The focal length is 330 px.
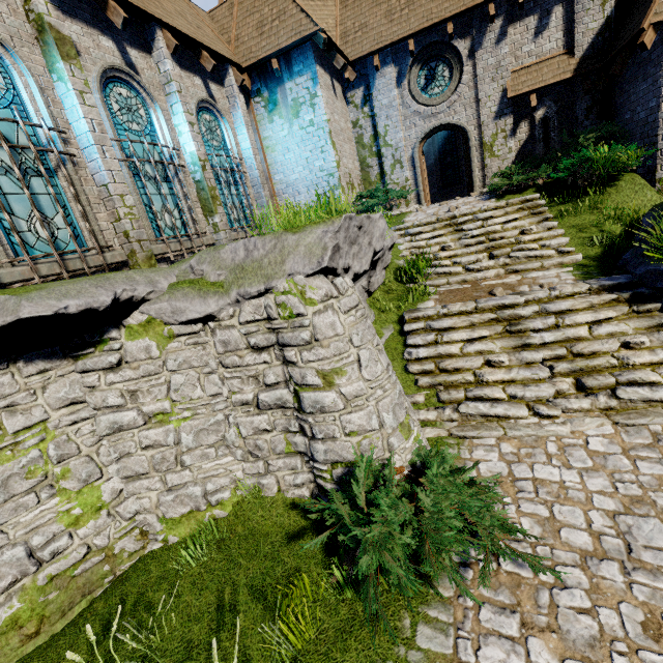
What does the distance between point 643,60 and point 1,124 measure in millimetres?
15342

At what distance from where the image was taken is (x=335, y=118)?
12.4m

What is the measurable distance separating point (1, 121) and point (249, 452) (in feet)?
23.4

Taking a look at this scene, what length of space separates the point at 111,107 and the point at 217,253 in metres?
5.42

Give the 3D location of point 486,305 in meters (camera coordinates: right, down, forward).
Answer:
(3.48, -0.59, 7.45)

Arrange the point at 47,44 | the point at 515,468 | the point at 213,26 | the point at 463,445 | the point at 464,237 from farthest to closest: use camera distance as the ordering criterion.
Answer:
the point at 213,26 → the point at 464,237 → the point at 47,44 → the point at 463,445 → the point at 515,468

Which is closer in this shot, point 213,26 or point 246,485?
point 246,485

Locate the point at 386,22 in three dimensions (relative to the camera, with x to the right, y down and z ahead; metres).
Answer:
(2.09, -11.68, 12.52)

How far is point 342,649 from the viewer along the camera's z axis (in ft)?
11.3

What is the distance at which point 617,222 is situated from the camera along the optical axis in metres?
8.94

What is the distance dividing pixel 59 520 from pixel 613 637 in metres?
6.69

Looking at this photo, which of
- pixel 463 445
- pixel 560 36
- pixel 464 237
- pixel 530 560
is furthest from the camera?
pixel 560 36

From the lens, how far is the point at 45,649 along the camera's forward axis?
4242 millimetres

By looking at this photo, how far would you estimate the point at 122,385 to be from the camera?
5.06 metres

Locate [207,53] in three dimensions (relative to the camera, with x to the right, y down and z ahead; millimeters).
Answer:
(-3810, -8561, 10203)

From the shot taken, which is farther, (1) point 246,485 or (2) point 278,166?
(2) point 278,166

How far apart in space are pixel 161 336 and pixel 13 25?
6.48 m

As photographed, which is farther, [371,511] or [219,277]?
[219,277]

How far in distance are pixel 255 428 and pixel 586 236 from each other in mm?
9659

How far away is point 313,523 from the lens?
4.95 meters

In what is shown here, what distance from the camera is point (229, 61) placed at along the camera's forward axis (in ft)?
35.7

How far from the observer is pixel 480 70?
11.9 m

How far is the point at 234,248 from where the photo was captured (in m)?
5.45
